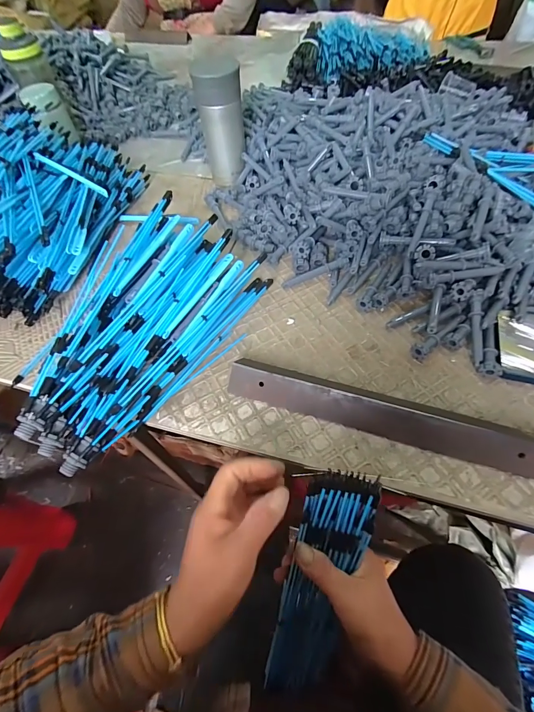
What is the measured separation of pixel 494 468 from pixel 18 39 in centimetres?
98.3

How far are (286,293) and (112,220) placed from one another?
31.4 cm

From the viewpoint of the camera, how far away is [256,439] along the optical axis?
355 mm

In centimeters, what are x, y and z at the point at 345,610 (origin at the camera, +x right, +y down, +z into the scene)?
(6.6, 21.2, 28.2)

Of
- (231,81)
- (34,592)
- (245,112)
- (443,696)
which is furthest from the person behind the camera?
(34,592)

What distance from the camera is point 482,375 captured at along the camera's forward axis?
377 mm

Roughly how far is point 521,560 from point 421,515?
9.06 inches

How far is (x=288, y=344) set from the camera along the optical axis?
1.377 ft

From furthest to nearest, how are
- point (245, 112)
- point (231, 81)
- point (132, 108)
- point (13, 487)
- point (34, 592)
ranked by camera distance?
point (13, 487) → point (34, 592) → point (132, 108) → point (245, 112) → point (231, 81)

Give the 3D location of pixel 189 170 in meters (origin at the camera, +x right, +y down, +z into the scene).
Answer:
(-0.151, -0.360, 0.657)

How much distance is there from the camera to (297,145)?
0.559m

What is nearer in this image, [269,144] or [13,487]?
[269,144]

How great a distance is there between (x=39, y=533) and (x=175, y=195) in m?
0.991

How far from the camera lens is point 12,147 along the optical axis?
0.490m

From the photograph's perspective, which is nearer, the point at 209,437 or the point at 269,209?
the point at 209,437

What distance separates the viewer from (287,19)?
1.044 meters

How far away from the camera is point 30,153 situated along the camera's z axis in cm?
51.5

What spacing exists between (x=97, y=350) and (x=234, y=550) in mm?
224

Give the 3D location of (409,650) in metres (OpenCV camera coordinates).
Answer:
(0.114, 0.235, 0.270)

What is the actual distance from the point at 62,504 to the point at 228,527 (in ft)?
3.459

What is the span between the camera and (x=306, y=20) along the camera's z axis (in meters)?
1.021

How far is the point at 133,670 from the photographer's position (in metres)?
0.229

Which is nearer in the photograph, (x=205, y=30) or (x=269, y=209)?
(x=269, y=209)
